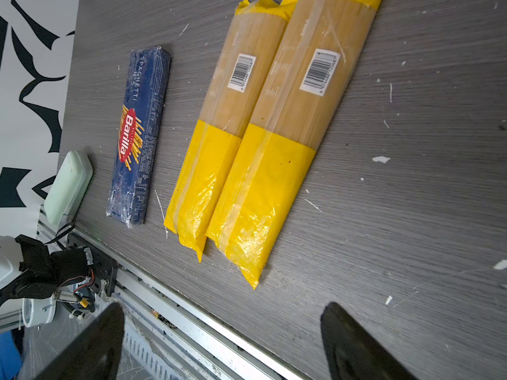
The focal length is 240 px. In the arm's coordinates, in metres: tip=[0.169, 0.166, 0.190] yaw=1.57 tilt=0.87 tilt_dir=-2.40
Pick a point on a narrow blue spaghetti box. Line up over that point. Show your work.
Narrow blue spaghetti box: pixel (150, 61)
Where the gripper would land: (338, 251)
Error right in the picture: about -0.251 m
Error up in the picture: about 0.259 m
Picture right, in the arm's axes = (cos(yaw), sin(yaw)) = (cos(1.57), sin(1.57)) = (0.001, 1.000)
Picture up, in the arm's axes = (-sin(yaw), cos(yaw)) = (-1.000, 0.001)
Move = error right * picture right + error up * picture up = -0.251 * (0.001, 1.000) + 0.259 * (-1.000, 0.001) = (-0.259, -0.251) m
Target = tip + move = (0.169, 0.166) + (-0.259, -0.251) = (-0.090, -0.085) m
Length of the move = sqrt((-0.259)^2 + (-0.251)^2) = 0.361 m
Lined up to begin with (within 0.02 m)? 0.361 >= 0.02, so no
